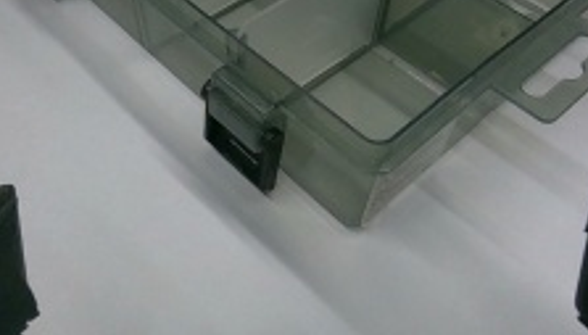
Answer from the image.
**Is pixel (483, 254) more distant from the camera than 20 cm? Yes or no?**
no

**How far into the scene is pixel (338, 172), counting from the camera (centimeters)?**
Maybe 14.5 cm.

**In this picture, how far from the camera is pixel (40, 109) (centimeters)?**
Close to 18.0 cm.

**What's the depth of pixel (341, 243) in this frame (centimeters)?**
It's roughly 16.0 cm from the lens.

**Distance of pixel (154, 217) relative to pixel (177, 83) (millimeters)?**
I get 52 mm.

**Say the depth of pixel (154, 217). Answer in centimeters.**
It's roughly 16.0 cm from the lens.

